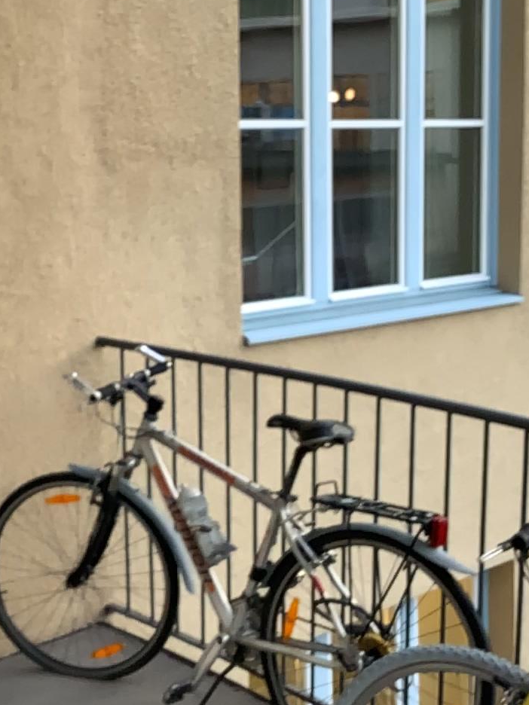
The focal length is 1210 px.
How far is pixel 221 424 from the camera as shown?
428cm

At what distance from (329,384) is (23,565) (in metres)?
1.42

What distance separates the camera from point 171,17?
168 inches

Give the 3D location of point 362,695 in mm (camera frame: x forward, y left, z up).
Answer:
(2738, -218, -763)

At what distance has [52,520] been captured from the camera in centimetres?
402

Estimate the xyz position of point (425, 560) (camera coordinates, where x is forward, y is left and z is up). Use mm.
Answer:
(3018, -391, -506)

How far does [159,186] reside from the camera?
4.31 meters

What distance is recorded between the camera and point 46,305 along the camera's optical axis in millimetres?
4013

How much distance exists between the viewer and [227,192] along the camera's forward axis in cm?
447

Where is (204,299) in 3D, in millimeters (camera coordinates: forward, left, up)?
(4472, 220, 195)

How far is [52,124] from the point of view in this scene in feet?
13.0

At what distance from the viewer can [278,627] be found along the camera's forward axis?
11.7 feet

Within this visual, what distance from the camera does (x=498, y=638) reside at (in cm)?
265
